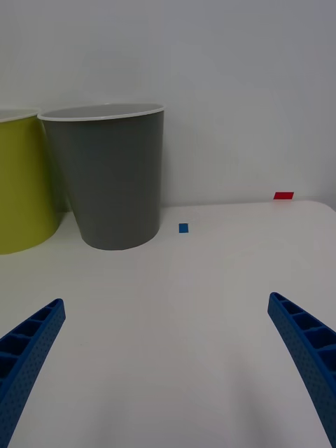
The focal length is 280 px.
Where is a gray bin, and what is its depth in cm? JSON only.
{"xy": [111, 170], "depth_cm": 41.4}
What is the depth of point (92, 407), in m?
0.263
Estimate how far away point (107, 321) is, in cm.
35.6
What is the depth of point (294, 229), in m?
0.536
